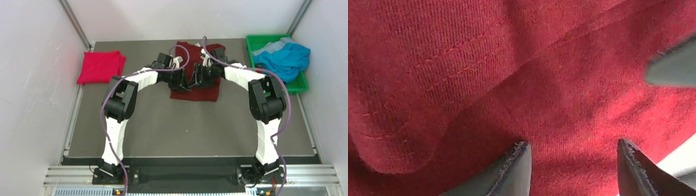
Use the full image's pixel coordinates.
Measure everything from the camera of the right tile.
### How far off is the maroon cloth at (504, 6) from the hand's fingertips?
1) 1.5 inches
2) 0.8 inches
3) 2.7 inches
3

